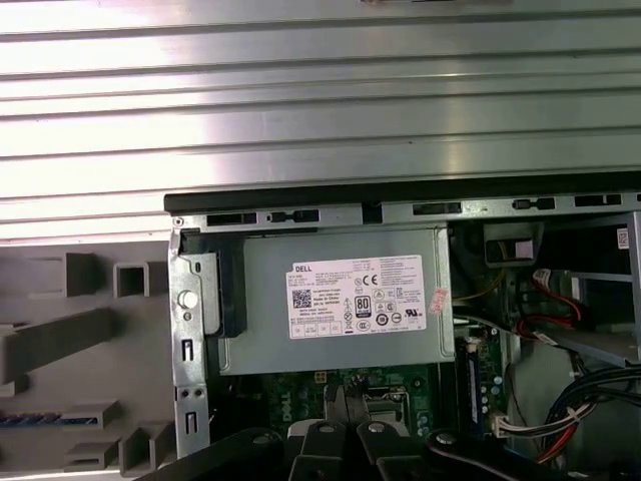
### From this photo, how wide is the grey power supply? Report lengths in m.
0.104m

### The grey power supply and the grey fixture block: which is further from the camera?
the grey fixture block

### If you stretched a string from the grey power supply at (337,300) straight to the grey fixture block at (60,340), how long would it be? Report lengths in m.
0.221m

